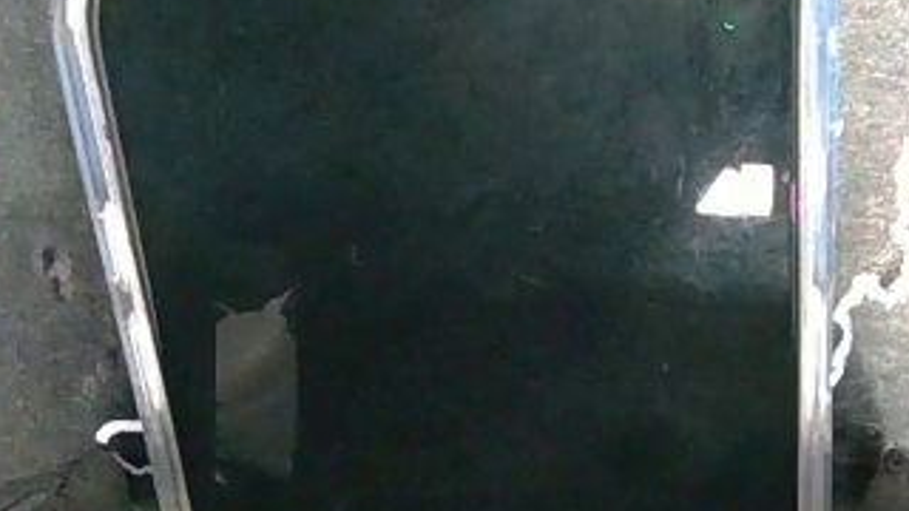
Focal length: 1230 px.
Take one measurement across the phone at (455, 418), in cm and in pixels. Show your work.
Actual size ≈ 7.7 cm
Endpoints: (142, 427), (827, 408)
Apparent size = √((827 - 142)² + (427 - 408)²) = 685 px
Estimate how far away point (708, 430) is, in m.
0.14
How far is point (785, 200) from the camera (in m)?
0.13
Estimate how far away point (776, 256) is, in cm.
13.1
